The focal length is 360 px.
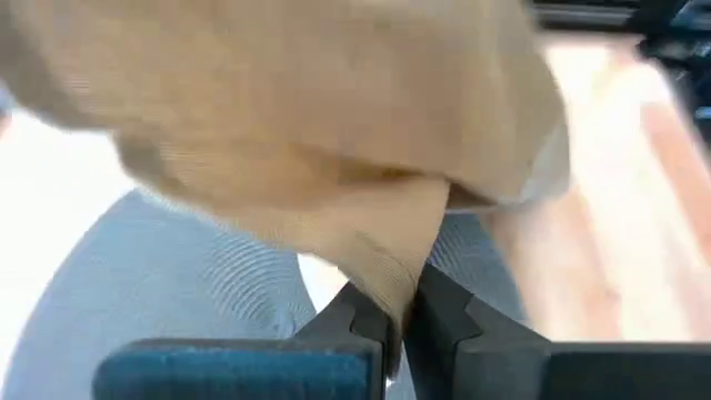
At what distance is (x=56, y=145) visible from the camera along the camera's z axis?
363 millimetres

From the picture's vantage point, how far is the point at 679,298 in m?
0.295

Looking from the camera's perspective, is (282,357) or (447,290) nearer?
(282,357)

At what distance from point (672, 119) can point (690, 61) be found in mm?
132

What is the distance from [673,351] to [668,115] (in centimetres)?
50.3

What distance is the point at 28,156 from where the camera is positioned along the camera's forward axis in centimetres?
35.6

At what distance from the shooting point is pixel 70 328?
268mm

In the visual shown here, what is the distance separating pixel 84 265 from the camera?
294 millimetres

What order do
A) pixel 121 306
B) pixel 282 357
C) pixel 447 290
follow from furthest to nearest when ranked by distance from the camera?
1. pixel 121 306
2. pixel 447 290
3. pixel 282 357

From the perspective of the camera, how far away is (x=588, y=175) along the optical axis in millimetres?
358

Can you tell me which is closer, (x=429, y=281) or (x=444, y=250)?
(x=429, y=281)

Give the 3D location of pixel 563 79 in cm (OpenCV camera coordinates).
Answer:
(24.8, -15.0, 43.0)

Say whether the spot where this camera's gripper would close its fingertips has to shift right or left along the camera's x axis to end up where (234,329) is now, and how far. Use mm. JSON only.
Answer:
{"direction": "left", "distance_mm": 103}

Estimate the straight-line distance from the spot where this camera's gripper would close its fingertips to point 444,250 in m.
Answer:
0.209

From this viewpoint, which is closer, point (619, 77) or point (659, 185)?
point (659, 185)

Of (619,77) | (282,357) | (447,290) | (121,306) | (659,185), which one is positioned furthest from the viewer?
(619,77)

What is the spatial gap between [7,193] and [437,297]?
431mm

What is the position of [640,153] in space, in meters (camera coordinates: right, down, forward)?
(0.297, -0.052, 0.374)

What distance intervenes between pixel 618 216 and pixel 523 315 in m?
0.146

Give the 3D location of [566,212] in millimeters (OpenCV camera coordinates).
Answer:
(195, 8, 335)

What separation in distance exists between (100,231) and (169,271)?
79mm

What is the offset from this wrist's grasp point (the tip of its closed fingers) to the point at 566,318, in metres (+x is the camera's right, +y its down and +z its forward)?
(0.156, 0.073, 0.176)

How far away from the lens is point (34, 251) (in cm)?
30.4

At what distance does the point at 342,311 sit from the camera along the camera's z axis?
0.220ft

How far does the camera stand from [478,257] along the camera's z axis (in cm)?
30.6

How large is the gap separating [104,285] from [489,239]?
0.321 m

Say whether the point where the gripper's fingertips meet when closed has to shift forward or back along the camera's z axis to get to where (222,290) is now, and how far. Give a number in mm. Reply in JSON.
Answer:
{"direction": "forward", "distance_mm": 173}
